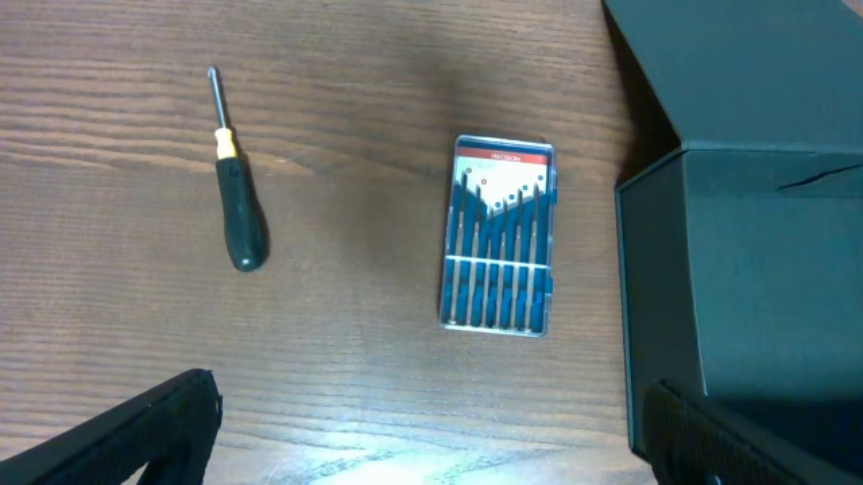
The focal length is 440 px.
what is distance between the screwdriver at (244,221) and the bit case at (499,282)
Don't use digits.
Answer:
Seventeen centimetres.
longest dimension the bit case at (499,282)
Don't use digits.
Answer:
Thirteen centimetres.
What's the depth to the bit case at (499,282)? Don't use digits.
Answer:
Twenty-nine centimetres.
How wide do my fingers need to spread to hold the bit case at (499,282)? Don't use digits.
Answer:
Seven centimetres.
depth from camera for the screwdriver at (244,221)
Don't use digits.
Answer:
Twenty-eight centimetres.
